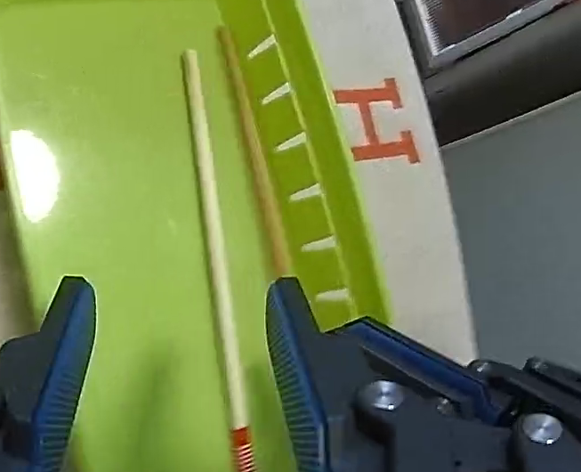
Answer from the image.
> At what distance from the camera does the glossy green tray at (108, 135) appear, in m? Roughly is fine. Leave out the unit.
0.19
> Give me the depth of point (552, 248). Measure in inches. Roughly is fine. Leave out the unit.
23
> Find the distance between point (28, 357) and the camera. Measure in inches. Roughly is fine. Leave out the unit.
4
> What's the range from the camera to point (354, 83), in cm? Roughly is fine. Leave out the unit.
26
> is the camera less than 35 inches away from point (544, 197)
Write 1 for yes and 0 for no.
1
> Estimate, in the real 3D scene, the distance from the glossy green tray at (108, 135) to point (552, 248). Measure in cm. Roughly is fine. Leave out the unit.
53
